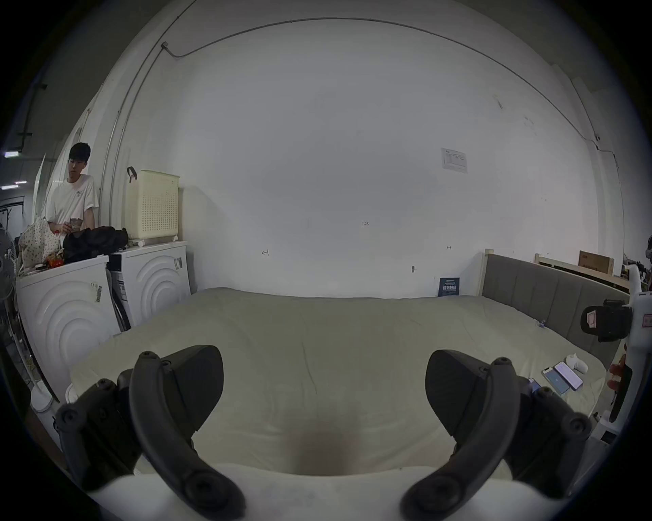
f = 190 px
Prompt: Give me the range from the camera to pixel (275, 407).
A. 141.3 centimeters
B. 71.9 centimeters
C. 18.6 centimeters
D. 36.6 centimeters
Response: D

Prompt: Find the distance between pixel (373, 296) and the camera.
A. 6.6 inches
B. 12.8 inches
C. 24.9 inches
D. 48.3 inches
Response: D

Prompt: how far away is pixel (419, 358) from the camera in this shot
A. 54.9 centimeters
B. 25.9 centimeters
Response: A

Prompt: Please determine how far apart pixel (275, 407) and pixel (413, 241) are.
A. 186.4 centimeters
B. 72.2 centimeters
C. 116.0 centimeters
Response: C

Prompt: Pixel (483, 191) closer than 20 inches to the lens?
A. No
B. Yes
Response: A

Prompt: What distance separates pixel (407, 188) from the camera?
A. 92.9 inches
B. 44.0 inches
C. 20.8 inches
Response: B

